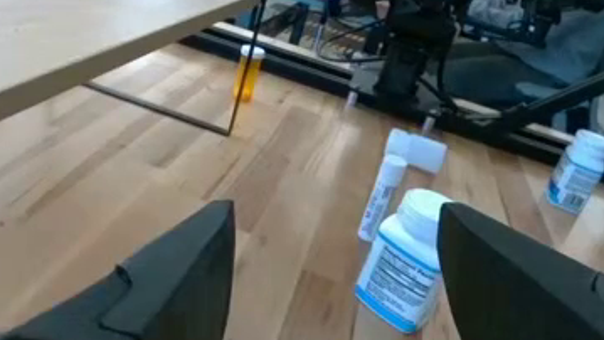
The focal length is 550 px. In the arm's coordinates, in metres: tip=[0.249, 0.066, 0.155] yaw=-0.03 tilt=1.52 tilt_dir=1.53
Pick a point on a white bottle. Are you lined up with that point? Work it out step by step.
White bottle: pixel (397, 288)
Going straight down, the gripper lands: below the picture
Offset right in the picture ≈ 0.093 m
Offset up in the picture ≈ 0.191 m
Picture right, in the arm's axes = (cos(yaw), sin(yaw)) = (cos(-0.03), sin(-0.03)) = (1.000, -0.030)
Picture up, in the arm's axes = (-sin(yaw), cos(yaw)) = (0.030, 1.000)
Move = offset right * picture right + offset up * picture up = 0.093 * (1.000, -0.030) + 0.191 * (0.030, 1.000) = (0.099, 0.188) m
New position = tip + move = (0.249, 0.066) + (0.099, 0.188) = (0.348, 0.254) m
Distance to move = sqrt(0.099^2 + 0.188^2) = 0.212 m
Lined up (within 0.02 m)? 0.212 >= 0.02, so no
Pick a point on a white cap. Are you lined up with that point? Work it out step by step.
White cap: pixel (423, 202)
Going straight down, the gripper lands: below the picture
Offset right in the picture ≈ 0.094 m
Offset up in the picture ≈ 0.207 m
Picture right, in the arm's axes = (cos(yaw), sin(yaw)) = (cos(-0.03), sin(-0.03)) = (1.000, -0.030)
Picture up, in the arm's axes = (-sin(yaw), cos(yaw)) = (0.030, 1.000)
Move = offset right * picture right + offset up * picture up = 0.094 * (1.000, -0.030) + 0.207 * (0.030, 1.000) = (0.100, 0.204) m
New position = tip + move = (0.249, 0.066) + (0.100, 0.204) = (0.349, 0.270) m
Distance to move = sqrt(0.100^2 + 0.204^2) = 0.227 m
Lined up (within 0.02 m)? 0.227 >= 0.02, so no
